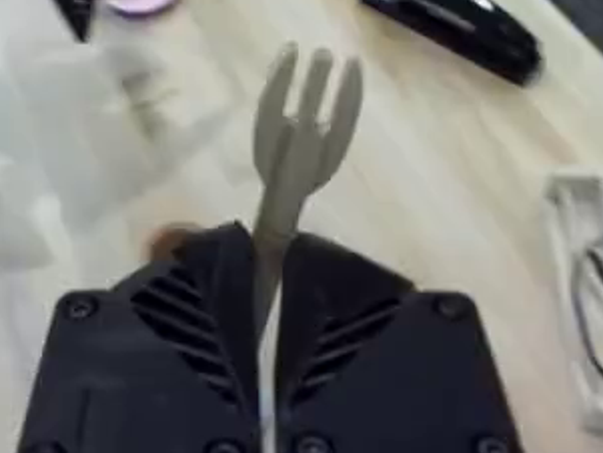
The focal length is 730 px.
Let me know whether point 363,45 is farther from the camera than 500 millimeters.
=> yes
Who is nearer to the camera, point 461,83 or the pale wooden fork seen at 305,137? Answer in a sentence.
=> Checking point 461,83 against the pale wooden fork seen at 305,137, the one with less depth is the pale wooden fork seen at 305,137.
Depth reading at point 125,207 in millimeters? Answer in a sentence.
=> The photo places point 125,207 at a depth of 603 millimeters.
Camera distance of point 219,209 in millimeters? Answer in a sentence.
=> The camera is separated from point 219,209 by 600 millimeters.
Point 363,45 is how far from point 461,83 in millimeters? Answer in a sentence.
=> Point 461,83 and point 363,45 sit about 98 millimeters from each other.
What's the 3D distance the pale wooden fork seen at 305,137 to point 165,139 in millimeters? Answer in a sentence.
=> The Euclidean distance from the pale wooden fork seen at 305,137 to point 165,139 measures 466 millimeters.
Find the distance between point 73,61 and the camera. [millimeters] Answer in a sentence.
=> Measured from the camera, point 73,61 is 681 millimeters away.
